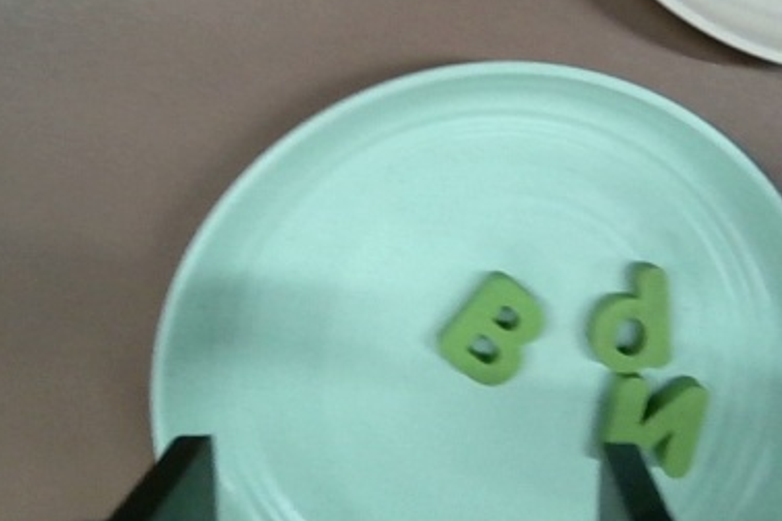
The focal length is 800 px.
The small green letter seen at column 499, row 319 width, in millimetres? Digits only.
21

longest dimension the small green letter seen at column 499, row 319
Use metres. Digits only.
0.031

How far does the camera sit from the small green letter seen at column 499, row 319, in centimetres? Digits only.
23.8

